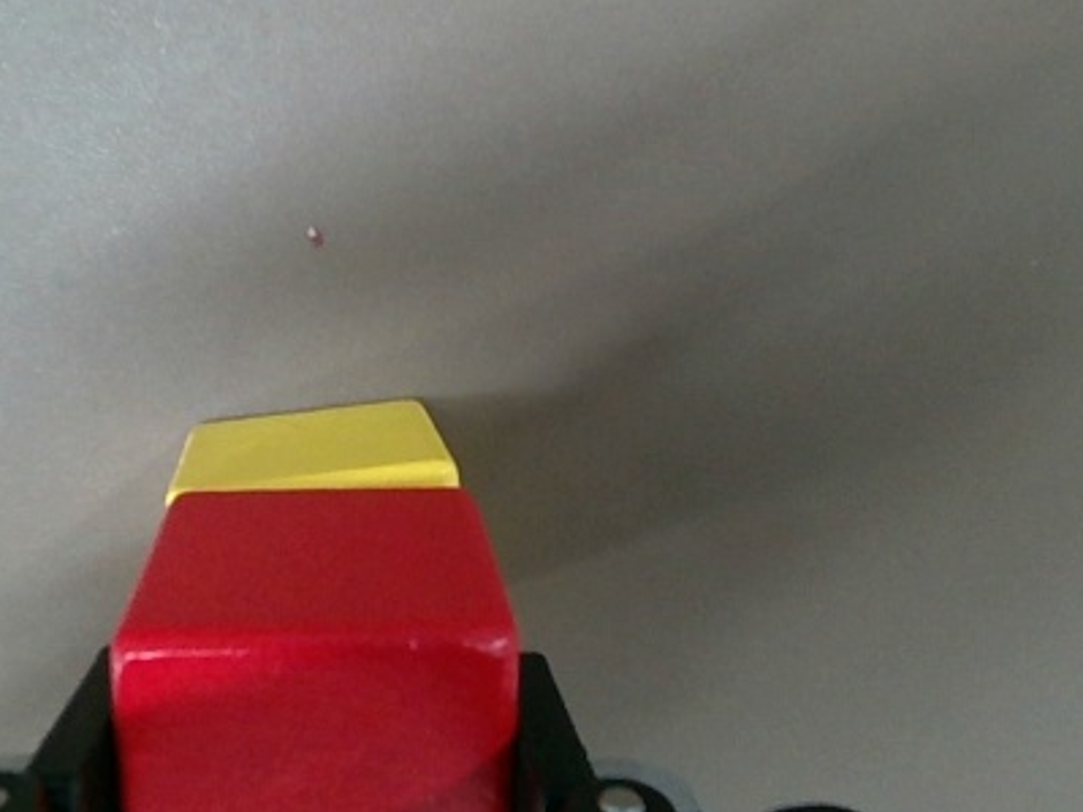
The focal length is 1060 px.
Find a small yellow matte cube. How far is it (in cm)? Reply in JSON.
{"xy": [316, 449], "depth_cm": 20.1}
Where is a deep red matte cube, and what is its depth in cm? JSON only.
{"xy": [310, 734], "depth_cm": 13.4}
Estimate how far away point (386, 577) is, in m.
0.149
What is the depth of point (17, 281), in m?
0.216
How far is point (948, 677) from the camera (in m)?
0.249
